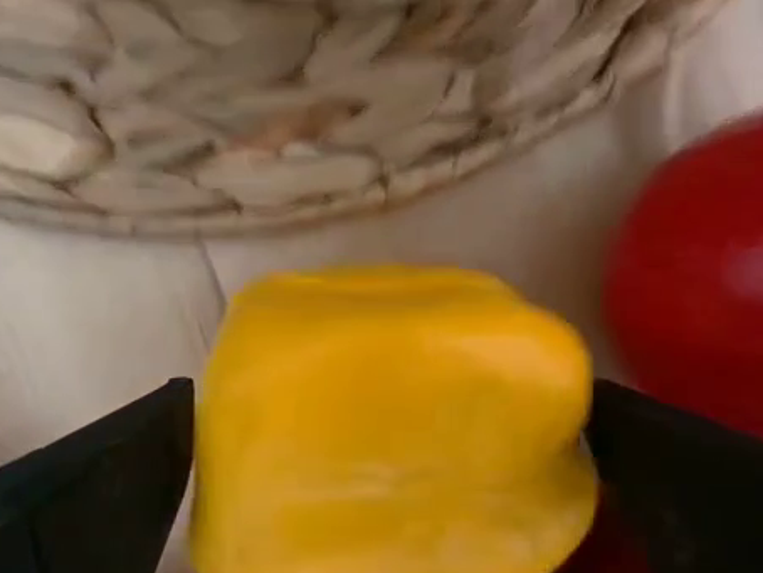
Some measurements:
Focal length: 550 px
If I want the jaws centered on the basket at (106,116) vertically in the wrist view, how far up or down do I go? In m, please. Digits only. Use signs: + is down.
Answer: -0.052
Can you confirm the red round fruit at (748,279) lies to the right of the end effector?
Answer: yes
From the fingertips, how far forward (along the gripper axis) is the basket? In m, please. Digits only.
Answer: 0.045
Which way to the basket from the tool tip, left or right?
Answer: left
